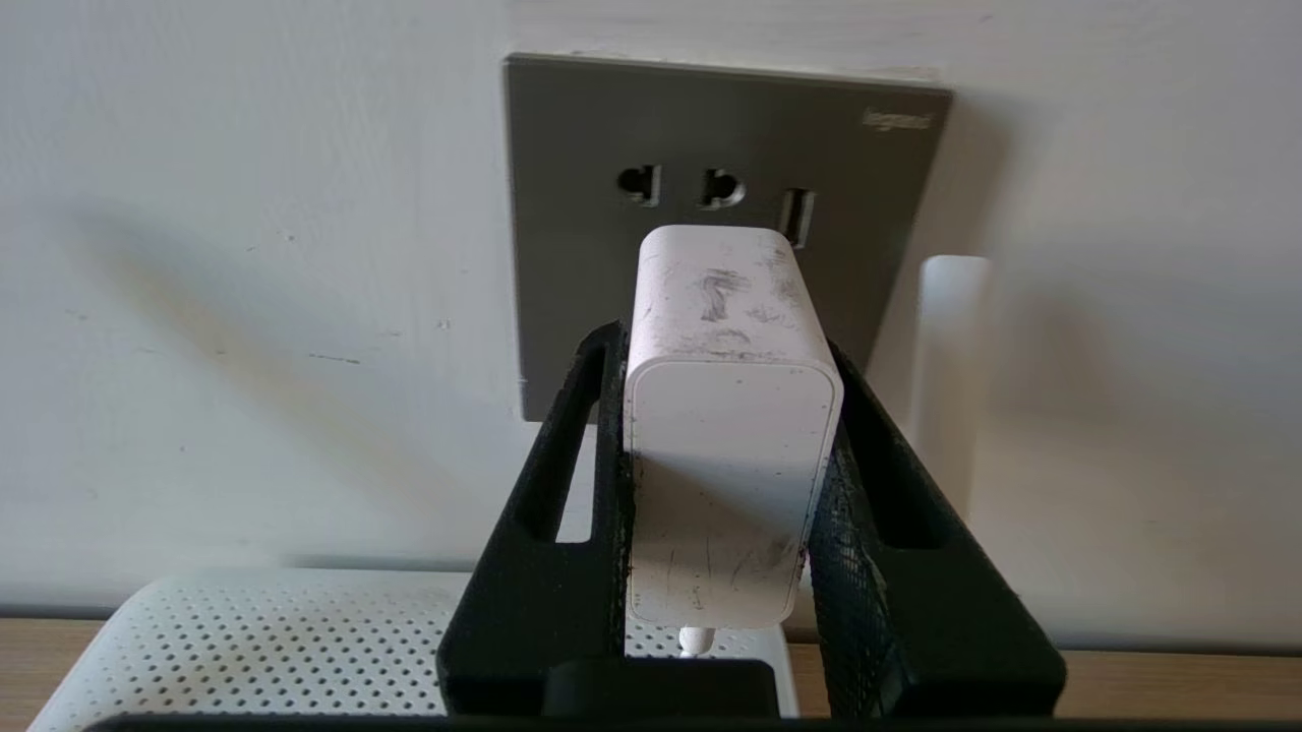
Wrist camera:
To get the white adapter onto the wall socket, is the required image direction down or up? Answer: up
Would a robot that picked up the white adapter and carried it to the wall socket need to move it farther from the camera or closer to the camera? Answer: farther
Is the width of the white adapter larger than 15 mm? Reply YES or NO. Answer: YES
